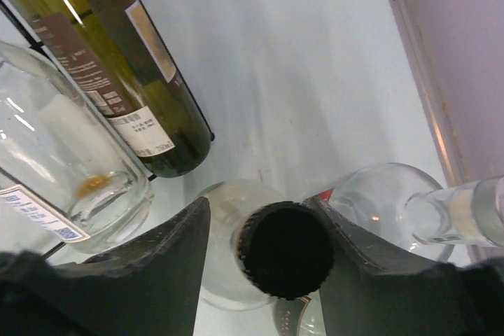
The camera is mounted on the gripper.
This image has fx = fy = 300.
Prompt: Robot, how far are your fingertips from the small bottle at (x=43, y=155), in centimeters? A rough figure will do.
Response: ~17 cm.

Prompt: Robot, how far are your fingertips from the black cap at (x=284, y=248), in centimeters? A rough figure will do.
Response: ~6 cm.

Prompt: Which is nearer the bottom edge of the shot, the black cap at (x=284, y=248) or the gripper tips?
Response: The black cap at (x=284, y=248).

